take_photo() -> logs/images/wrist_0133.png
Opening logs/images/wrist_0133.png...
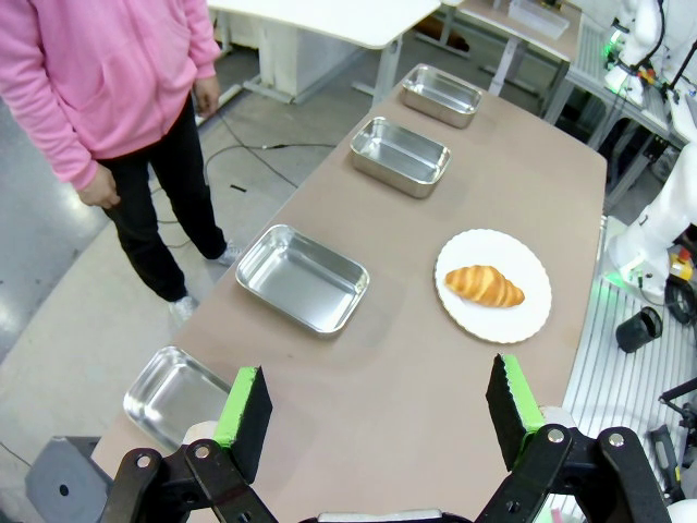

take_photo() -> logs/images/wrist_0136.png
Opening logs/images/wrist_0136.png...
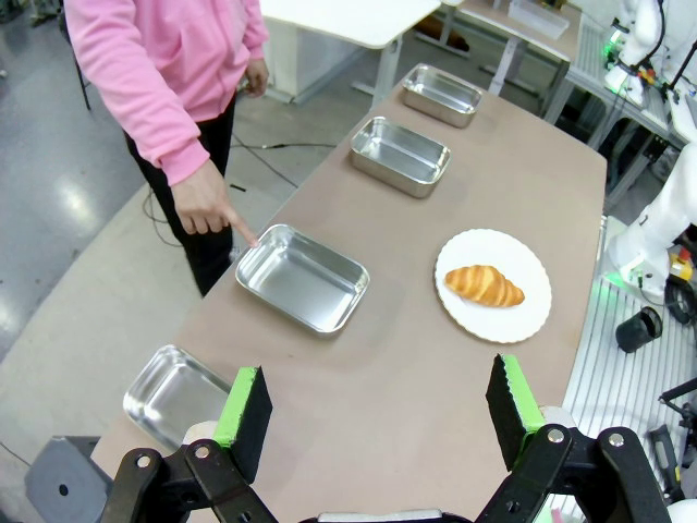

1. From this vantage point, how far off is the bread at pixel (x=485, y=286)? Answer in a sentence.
The depth is 62.2 cm.
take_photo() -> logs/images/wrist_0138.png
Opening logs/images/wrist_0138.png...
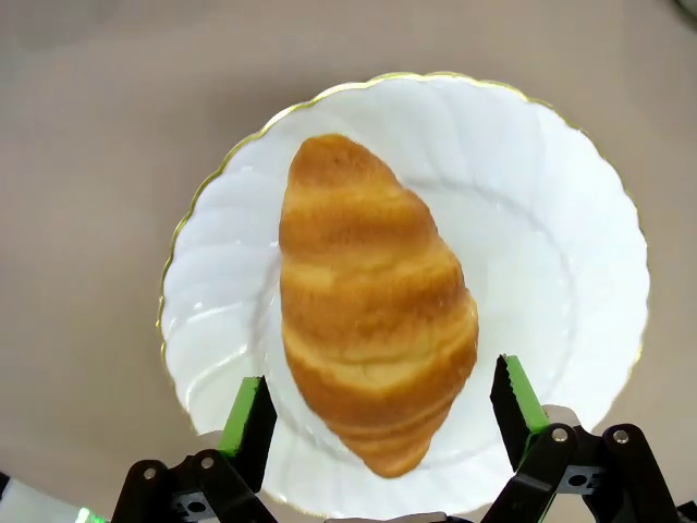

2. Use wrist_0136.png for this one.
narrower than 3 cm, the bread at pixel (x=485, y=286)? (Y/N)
N
